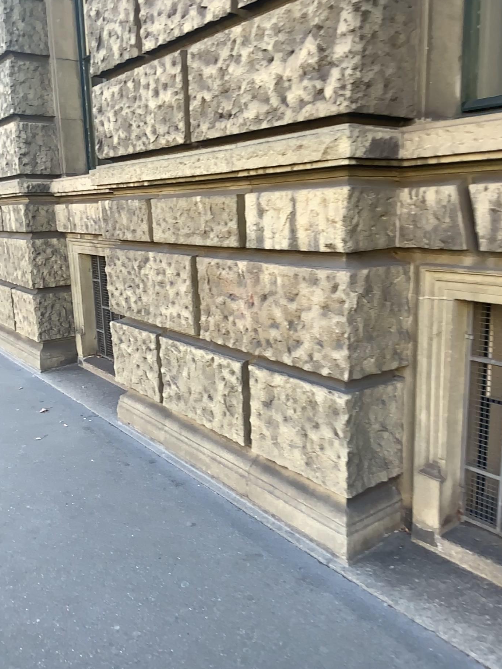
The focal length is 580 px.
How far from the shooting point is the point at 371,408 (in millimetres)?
2509

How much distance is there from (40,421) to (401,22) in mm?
3482

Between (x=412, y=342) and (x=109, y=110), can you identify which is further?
(x=109, y=110)

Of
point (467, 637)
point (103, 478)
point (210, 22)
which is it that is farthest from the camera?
point (103, 478)

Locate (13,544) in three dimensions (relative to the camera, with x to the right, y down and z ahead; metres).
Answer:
(-1.11, 0.98, 2.72)

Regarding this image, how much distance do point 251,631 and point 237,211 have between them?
5.73 ft

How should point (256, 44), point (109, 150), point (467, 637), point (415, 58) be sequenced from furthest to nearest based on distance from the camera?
point (109, 150), point (256, 44), point (415, 58), point (467, 637)

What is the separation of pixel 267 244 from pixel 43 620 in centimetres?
175

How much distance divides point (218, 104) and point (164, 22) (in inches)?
25.2

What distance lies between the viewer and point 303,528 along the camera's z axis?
2.65 m

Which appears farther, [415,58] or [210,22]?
[210,22]

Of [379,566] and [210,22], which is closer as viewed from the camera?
[379,566]

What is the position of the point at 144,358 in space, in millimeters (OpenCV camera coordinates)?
(-682, 155, 3720)

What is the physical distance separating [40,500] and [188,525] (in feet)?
2.85

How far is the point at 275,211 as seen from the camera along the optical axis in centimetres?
247

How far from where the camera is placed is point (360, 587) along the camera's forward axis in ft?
7.61

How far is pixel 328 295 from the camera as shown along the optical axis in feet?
7.54

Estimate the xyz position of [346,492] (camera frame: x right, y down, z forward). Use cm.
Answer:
(41, 67, 248)

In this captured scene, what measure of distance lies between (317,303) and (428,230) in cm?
52

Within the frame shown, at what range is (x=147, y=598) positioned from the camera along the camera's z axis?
7.60 feet

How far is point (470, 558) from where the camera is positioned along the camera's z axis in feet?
7.79

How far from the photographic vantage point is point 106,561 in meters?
2.57

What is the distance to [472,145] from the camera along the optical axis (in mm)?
1994
